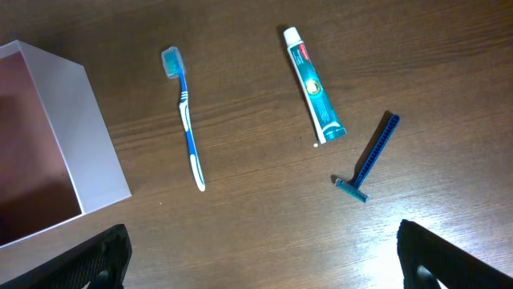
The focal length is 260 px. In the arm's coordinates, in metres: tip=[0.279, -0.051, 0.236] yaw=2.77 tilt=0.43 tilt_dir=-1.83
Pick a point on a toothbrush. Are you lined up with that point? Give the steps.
Toothbrush: at (171, 57)
Where the gripper would land: (265, 170)
Offset right in the image ~ -0.120 m
Offset up in the image ~ 0.146 m
Image right, in the arm's axes = (cos(yaw), sin(yaw)) = (cos(2.77), sin(2.77)) = (-0.932, 0.363)
Image up, in the arm's axes = (-sin(yaw), cos(yaw)) = (-0.363, -0.932)
Move = offset right * image right + offset up * image up = -0.120 * (-0.932, 0.363) + 0.146 * (-0.363, -0.932) = (0.059, -0.180) m
Target = tip + move = (0.279, -0.051) + (0.059, -0.180) = (0.338, -0.231) m
Distance to move = sqrt(0.059**2 + (-0.180)**2) = 0.189 m
Lined up (within 0.02 m)? 0.189 >= 0.02, so no
